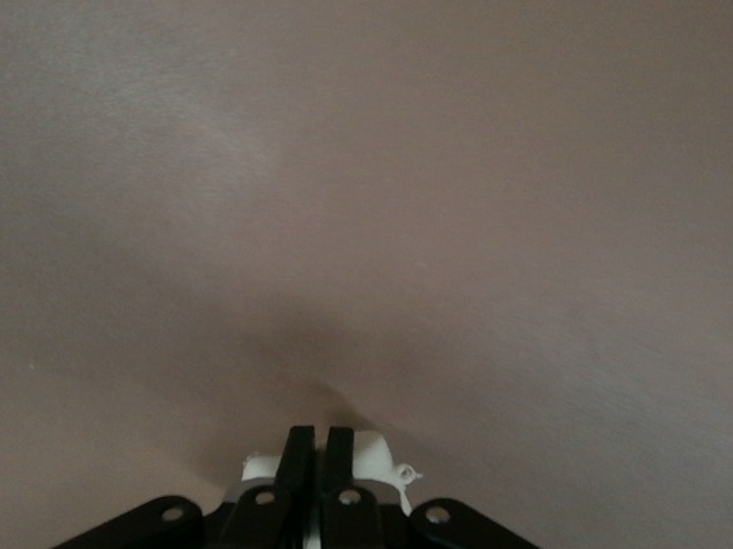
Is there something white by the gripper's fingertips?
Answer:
Yes, there is some white material around the fingertips.
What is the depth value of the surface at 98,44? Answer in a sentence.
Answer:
From the lens, the surface at 98,44 is about 17.9 centimeters away.
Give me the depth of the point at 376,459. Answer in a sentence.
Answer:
The estimated depth of the point at 376,459 from the camera is 16.8 centimeters.
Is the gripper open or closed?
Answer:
The gripper is closed, or very nearly so, with its two fingers side by side.
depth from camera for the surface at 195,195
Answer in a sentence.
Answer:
Along the camera's viewing axis, the surface at 195,195 is 18.5 centimeters out.
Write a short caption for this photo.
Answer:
Black gripper against a plain brownish surface
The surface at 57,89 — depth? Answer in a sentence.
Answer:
Relative to the camera, the surface at 57,89 sits at a depth of 18.0 centimeters.
